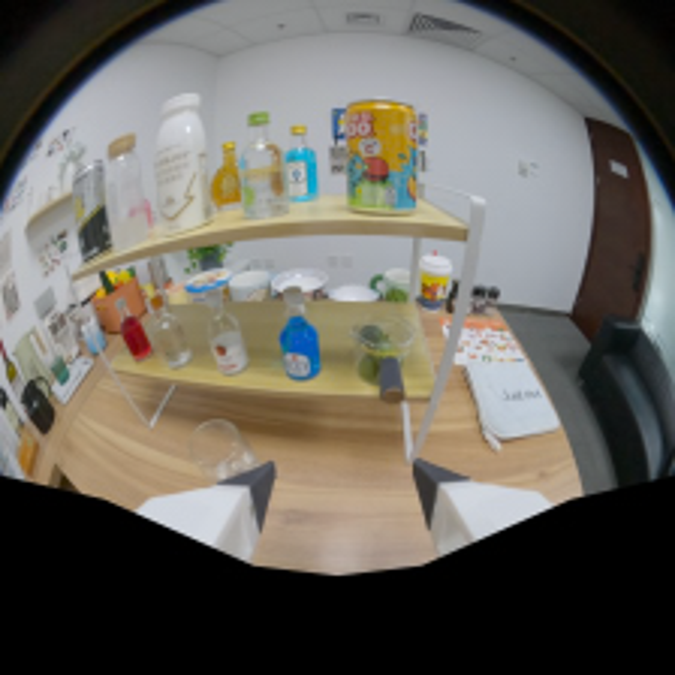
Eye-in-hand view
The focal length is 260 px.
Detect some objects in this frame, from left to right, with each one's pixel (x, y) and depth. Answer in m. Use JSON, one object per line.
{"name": "red liquid bottle", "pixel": [137, 342], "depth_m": 0.297}
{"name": "clear glass bottle", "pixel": [170, 342], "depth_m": 0.276}
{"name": "white bottle", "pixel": [182, 161], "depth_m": 0.153}
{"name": "clear glass cup", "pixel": [218, 447], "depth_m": 0.290}
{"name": "clear glass bottle", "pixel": [224, 188], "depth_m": 0.267}
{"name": "clear glass bottle", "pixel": [227, 345], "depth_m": 0.265}
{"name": "clear glass bottle", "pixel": [263, 176], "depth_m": 0.167}
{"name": "blue liquid bottle", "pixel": [299, 342], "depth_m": 0.253}
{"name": "blue liquid bottle", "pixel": [302, 182], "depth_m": 0.250}
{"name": "white bowl", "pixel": [311, 281], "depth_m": 0.700}
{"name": "two-tier wooden shelf rack", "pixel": [329, 215], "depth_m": 0.181}
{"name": "white bowl", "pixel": [345, 293], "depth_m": 0.713}
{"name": "yellow tin can", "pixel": [381, 134], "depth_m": 0.134}
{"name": "white drawstring pouch", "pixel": [510, 399], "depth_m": 0.410}

